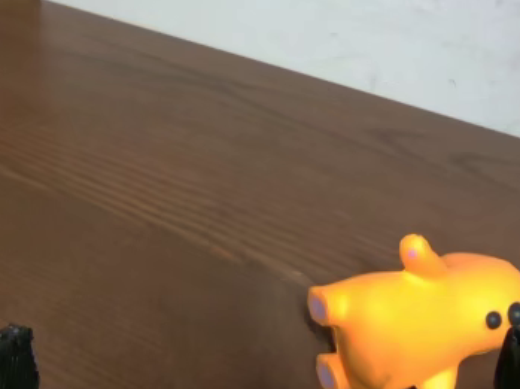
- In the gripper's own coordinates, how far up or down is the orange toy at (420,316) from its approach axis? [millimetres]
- Move the gripper 97mm down.
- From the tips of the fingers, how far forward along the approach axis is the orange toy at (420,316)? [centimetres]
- 12.0cm or so.
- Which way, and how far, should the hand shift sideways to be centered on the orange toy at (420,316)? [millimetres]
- Should be 82mm right.
